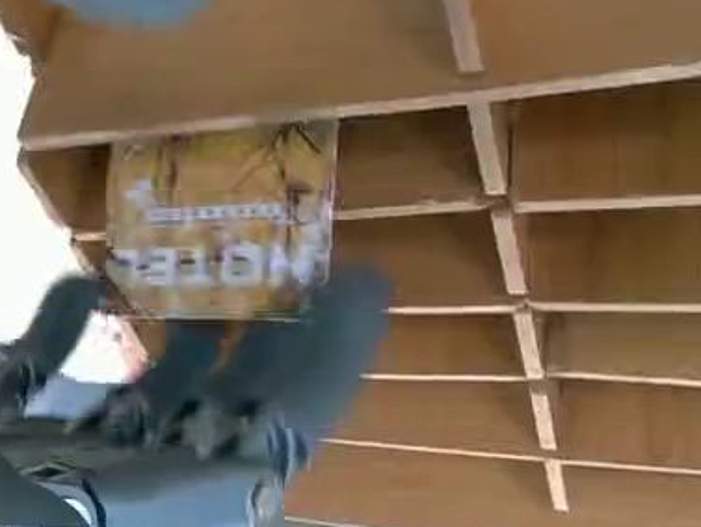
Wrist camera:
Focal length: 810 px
The z-distance from the camera to the point at (573,157) is 15 cm.
distance from the point at (424,408) to the tan printed hotel card at (222,215) is roughly 9 cm
The tan printed hotel card at (222,215) appears at a camera distance of 15 cm.
Of the point at (424,408) and the point at (400,123), the camera is farther from the point at (424,408).
The vector from the point at (607,121) to the point at (400,123) has a length of 4 cm.
The point at (437,84) lies at roughly 14 cm from the camera.
Of the point at (437,256) and the point at (413,447), the one sitting further away is the point at (413,447).
From the lens, the point at (607,121) is about 15 cm away.
